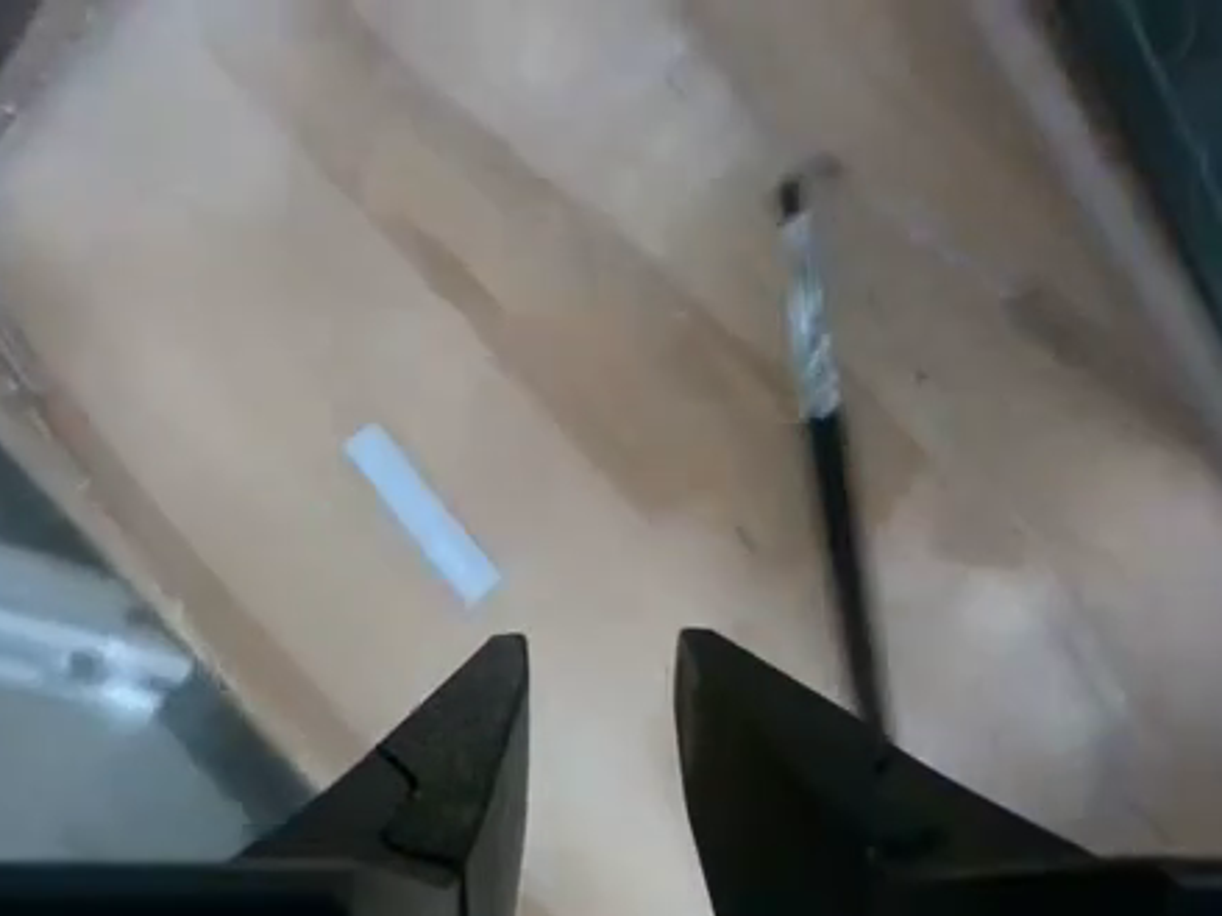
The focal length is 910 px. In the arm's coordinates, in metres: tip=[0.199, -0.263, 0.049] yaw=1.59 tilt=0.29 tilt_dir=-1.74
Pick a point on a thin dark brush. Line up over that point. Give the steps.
Thin dark brush: at (830, 419)
Going straight down, the gripper lands at: (668, 518)
Offset right in the image ≈ 0.027 m
Offset up in the image ≈ 0.020 m
Image right, in the arm's axes = (cos(yaw), sin(yaw)) = (cos(1.59), sin(1.59)) = (-0.019, 1.000)
Image up, in the arm's axes = (-sin(yaw), cos(yaw)) = (-1.000, -0.019)
Move = offset right × image right + offset up × image up = 0.027 × (-0.019, 1.000) + 0.020 × (-1.000, -0.019) = (-0.021, 0.027) m
Target = tip + move = (0.199, -0.263) + (-0.021, 0.027) = (0.178, -0.236) m
Distance to move = √((-0.021)² + 0.027²) = 0.034 m
Lined up before the move (within 0.02 m)? 0.034 ≥ 0.02, so no
